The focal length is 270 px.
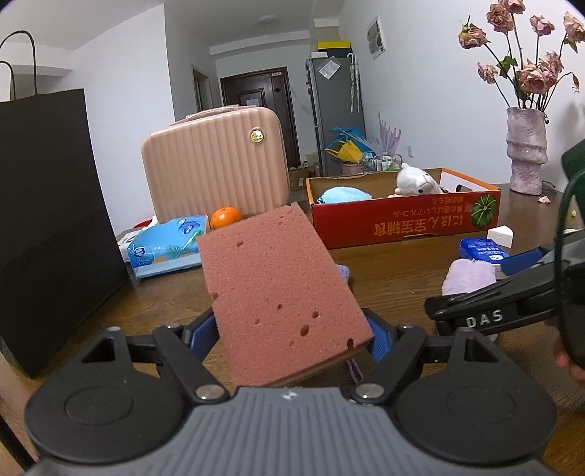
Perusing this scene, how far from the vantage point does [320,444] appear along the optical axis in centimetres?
4.3

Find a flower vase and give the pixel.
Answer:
(527, 154)

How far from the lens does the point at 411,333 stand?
0.306 ft

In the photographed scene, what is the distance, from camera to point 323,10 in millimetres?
2529

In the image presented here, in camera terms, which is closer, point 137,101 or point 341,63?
point 137,101

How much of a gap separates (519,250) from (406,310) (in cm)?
23.9

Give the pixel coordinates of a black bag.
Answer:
(48, 227)

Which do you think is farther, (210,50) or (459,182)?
(210,50)

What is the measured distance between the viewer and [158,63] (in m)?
2.08

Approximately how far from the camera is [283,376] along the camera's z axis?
4.26 inches

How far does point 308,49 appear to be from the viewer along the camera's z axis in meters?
3.80

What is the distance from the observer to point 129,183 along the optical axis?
100.64 inches

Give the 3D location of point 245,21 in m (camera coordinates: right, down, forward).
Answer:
(-0.643, -3.111, 2.831)

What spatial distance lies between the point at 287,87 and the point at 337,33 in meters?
1.48

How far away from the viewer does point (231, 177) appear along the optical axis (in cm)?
52.7

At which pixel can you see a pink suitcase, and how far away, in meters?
(212, 165), 0.515 meters

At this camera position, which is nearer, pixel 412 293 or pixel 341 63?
pixel 412 293

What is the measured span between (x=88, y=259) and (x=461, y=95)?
152.4 centimetres

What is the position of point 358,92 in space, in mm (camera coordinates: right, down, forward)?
(751, -1717, 2672)

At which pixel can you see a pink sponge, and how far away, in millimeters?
[278,293], 132 millimeters

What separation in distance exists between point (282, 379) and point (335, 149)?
9.550ft
